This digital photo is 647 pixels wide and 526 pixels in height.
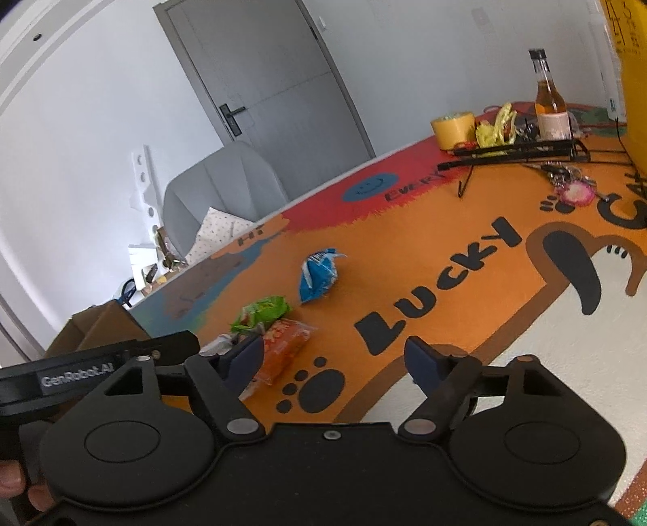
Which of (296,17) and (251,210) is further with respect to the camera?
(296,17)

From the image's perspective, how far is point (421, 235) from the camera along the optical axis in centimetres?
28.2

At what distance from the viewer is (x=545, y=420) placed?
0.163ft

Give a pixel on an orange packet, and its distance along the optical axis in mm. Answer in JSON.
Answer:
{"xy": [282, 347], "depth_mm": 212}

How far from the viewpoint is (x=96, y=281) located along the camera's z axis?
5.603ft

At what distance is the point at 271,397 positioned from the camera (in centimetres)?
19.9

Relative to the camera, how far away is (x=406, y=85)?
1.090 m

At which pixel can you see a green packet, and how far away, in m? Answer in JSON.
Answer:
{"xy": [263, 309], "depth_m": 0.252}

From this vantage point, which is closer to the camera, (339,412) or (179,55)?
(339,412)

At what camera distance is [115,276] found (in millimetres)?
1742

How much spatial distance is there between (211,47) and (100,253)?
1535 millimetres

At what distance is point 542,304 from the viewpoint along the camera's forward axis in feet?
0.524

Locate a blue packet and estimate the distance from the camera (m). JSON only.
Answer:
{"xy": [319, 275], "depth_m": 0.260}

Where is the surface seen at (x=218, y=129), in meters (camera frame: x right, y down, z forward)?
(-0.686, -0.827, 1.592)

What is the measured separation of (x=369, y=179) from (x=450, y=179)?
151mm

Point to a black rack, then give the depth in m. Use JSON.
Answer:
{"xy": [517, 149], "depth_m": 0.325}

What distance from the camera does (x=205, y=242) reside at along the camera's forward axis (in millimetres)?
972

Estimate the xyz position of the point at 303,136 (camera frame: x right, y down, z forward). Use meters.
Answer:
(-0.183, -0.819, 1.761)

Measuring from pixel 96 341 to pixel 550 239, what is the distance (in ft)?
1.295

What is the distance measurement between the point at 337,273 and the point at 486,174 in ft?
0.727

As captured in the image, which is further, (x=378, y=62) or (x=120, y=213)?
(x=120, y=213)
